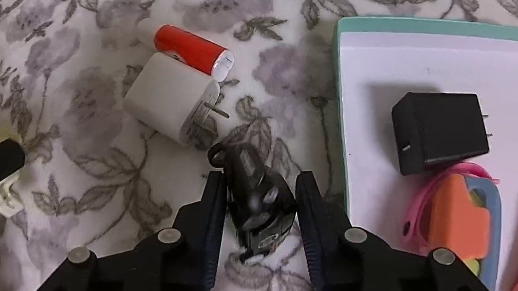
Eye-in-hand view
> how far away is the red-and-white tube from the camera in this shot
6.8 inches
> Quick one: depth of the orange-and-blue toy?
4.3 inches
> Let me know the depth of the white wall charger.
6.2 inches
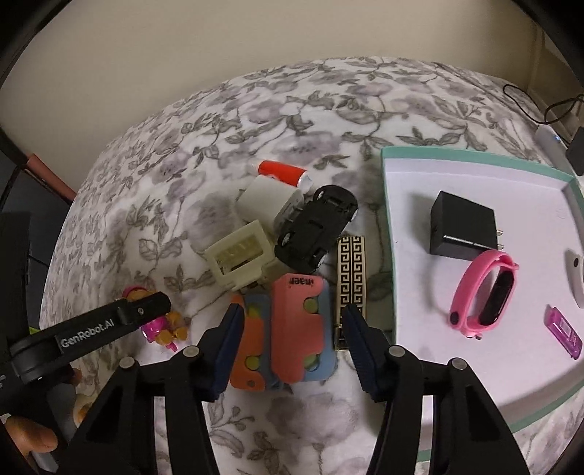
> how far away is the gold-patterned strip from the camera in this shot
5.8 inches
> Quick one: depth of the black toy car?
6.2 inches
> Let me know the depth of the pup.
5.9 inches
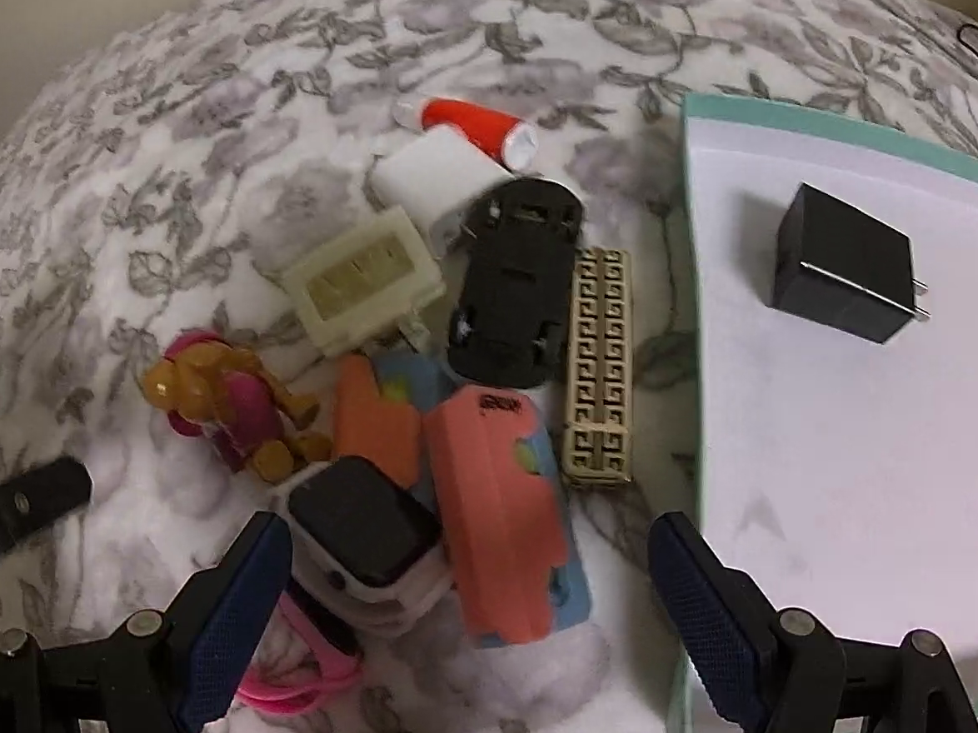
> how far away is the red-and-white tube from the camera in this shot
7.5 inches
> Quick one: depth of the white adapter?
7.1 inches
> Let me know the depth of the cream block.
6.7 inches
